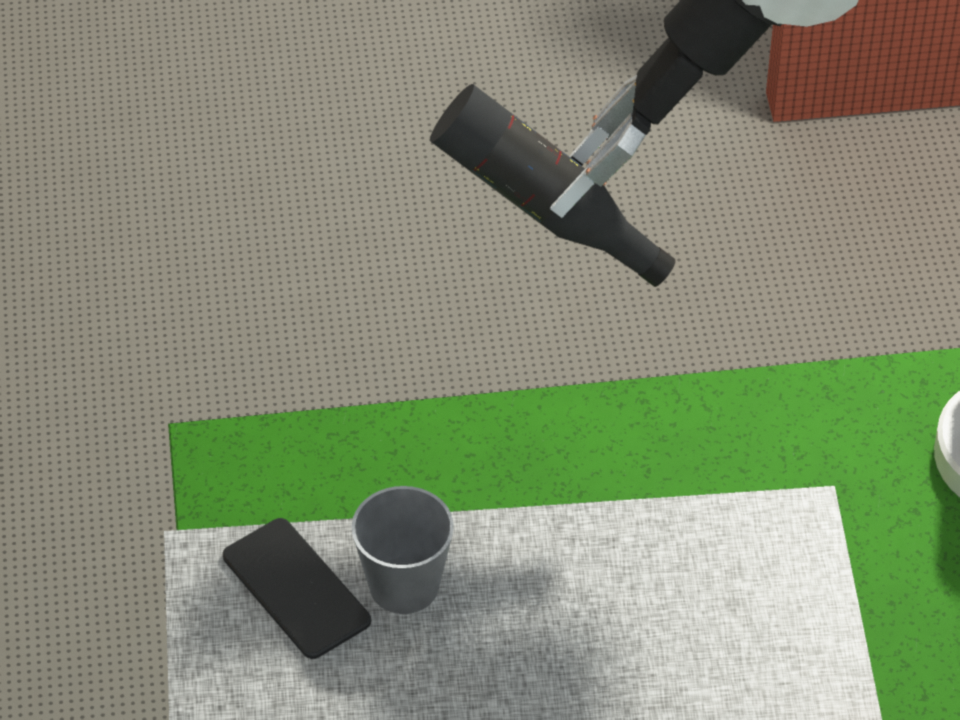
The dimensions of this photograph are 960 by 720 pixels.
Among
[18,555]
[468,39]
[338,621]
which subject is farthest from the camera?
[468,39]

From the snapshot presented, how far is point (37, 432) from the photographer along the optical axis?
3704mm

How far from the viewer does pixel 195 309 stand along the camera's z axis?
12.563ft

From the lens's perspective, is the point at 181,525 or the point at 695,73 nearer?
the point at 695,73

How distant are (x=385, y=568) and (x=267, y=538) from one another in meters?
0.155

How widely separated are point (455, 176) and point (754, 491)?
1.297 m

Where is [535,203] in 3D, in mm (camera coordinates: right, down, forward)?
(46, -131, 2577)

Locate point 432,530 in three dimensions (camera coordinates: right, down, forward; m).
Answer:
(-0.041, 0.148, 2.670)

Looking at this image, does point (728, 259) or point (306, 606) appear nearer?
point (306, 606)

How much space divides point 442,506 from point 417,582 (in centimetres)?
6.9

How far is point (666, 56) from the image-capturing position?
252.6cm

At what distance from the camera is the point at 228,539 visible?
272.3cm

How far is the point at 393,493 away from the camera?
8.708 ft

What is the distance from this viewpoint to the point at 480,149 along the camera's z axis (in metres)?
2.556

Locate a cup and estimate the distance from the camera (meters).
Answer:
(403, 546), 2.698 meters

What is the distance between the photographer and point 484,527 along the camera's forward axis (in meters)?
2.733

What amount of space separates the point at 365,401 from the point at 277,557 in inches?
41.08

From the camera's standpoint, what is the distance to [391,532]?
2684 millimetres
